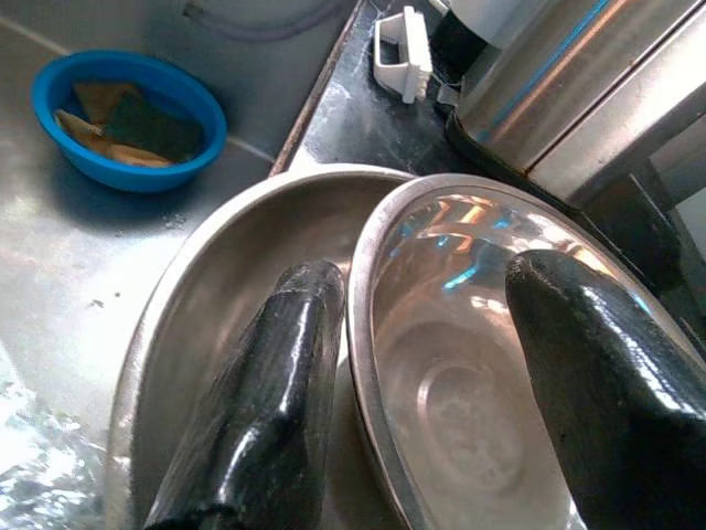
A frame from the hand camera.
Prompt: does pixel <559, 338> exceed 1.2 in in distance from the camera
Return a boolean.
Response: true

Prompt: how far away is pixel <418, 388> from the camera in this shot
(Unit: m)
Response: The camera is 0.146 m from pixel <418, 388>.

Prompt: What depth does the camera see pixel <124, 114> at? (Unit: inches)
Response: Estimated at 17.0 in.

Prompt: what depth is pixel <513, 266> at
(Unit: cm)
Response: It's roughly 9.5 cm from the lens.

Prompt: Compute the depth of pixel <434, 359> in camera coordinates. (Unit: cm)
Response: 15.3 cm, roughly.

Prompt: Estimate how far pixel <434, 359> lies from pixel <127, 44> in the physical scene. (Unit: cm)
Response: I get 44.9 cm.

